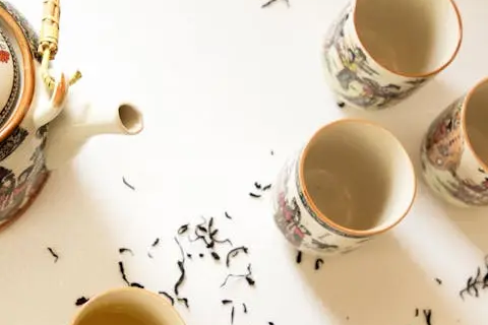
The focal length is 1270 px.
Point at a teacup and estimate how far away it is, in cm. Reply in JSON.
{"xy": [344, 188], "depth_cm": 73.6}
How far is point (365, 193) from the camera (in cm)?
73.0
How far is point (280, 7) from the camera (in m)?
0.761
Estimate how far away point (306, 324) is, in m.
0.713
